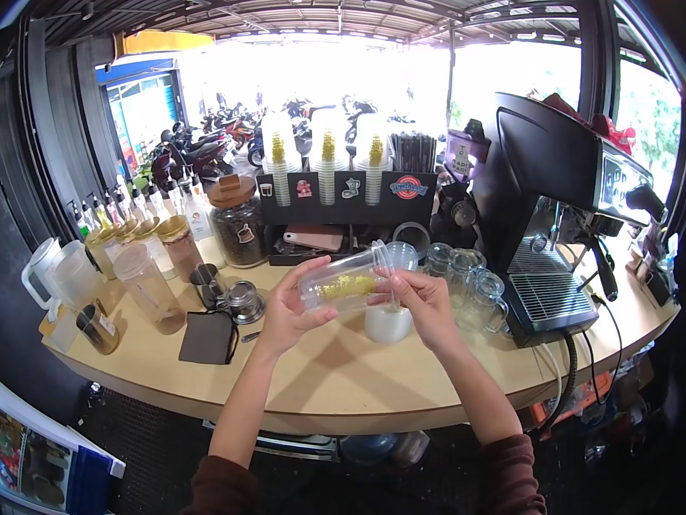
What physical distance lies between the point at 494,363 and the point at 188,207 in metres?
0.783

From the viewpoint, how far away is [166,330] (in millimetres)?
471

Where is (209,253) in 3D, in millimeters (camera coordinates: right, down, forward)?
(-350, -12, 633)

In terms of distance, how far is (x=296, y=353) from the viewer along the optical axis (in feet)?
1.604

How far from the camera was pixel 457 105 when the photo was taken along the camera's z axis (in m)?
3.655

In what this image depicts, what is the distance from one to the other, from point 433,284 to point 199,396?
46.6 cm

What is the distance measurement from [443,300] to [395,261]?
0.497 ft

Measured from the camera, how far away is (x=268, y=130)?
0.506 meters

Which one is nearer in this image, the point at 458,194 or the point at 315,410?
the point at 315,410

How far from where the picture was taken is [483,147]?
48.0 cm

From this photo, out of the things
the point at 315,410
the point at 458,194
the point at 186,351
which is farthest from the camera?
the point at 458,194

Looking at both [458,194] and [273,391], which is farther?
[458,194]

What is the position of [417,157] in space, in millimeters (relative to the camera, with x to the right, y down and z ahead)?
(166, -218, 532)

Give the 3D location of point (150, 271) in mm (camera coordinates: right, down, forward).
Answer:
(-409, 26, 454)

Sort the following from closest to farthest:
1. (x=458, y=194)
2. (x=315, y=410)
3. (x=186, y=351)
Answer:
(x=315, y=410) < (x=186, y=351) < (x=458, y=194)

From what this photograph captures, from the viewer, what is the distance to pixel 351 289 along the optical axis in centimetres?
30.4

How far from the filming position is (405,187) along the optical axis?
565 millimetres

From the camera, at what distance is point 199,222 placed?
0.560 metres

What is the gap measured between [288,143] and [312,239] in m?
0.260

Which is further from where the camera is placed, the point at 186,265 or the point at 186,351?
the point at 186,265

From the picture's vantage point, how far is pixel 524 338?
1.346 feet

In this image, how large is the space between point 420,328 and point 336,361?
0.812ft

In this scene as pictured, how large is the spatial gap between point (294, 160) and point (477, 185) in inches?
18.35
